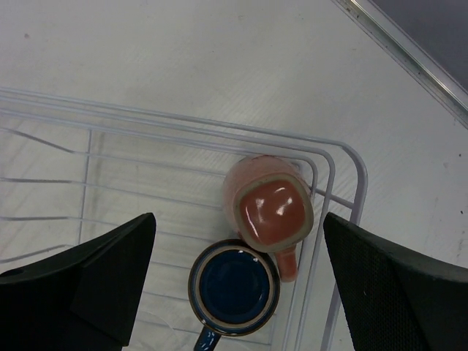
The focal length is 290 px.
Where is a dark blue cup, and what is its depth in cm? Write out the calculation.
Pixel: (235, 279)
Edge pixels: (229, 239), (238, 336)
Size in pixels = sqrt((238 - 229)**2 + (336 - 239)**2) = 97 px
Real size ~ 5.9 cm
Depth = focal length * real size / size in pixels = 290 * 5.9 / 97 = 17.6 cm
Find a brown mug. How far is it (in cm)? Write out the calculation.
Pixel: (268, 210)
Edge pixels: (245, 240), (305, 183)
Size in pixels = sqrt((305 - 245)**2 + (240 - 183)**2) = 83 px
Real size ~ 4.8 cm
Depth = focal length * real size / size in pixels = 290 * 4.8 / 83 = 16.8 cm
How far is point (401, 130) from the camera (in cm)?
25.4
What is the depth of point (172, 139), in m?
0.267
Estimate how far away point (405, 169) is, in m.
0.256
